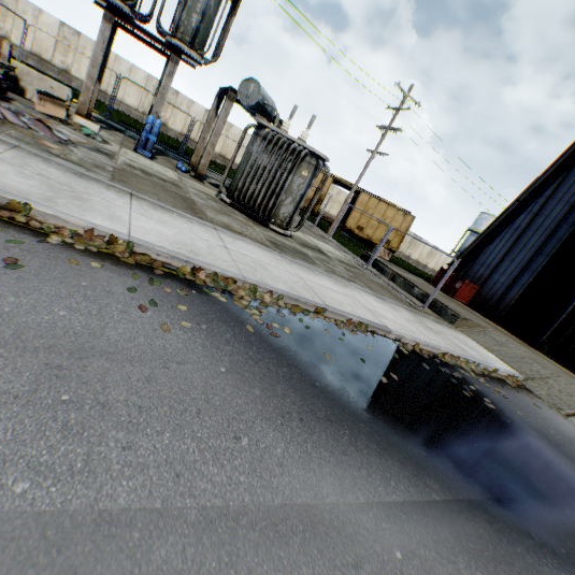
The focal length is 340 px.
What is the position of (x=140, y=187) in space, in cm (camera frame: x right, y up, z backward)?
(-341, 230, -795)

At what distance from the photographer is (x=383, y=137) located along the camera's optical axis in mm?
21100

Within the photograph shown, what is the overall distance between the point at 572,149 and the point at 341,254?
1295cm

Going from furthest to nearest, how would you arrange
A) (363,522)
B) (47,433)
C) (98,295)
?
(98,295) > (363,522) > (47,433)

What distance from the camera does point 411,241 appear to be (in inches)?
1787

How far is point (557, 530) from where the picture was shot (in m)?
3.95

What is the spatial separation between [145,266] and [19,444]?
3191mm

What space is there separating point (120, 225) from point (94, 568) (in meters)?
4.53

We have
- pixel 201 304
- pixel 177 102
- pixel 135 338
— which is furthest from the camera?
pixel 177 102

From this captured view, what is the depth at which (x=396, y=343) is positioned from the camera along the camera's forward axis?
7683 mm

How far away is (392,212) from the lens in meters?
29.7

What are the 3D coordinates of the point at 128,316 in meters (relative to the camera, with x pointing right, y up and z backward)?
(-1.64, -0.30, -3.48)

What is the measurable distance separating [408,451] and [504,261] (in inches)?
730

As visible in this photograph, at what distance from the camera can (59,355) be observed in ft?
8.41

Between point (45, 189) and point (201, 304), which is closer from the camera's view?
point (201, 304)

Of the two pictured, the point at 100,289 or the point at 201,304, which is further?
the point at 201,304

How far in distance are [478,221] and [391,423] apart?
64.2 metres

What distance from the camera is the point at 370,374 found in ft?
17.5

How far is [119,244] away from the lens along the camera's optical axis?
4.74 m

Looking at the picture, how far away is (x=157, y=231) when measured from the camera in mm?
5715

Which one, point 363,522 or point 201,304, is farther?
point 201,304

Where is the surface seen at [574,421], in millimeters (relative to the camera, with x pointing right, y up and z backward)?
(8016, -3770, -9674)

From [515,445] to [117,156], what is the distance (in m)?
11.7
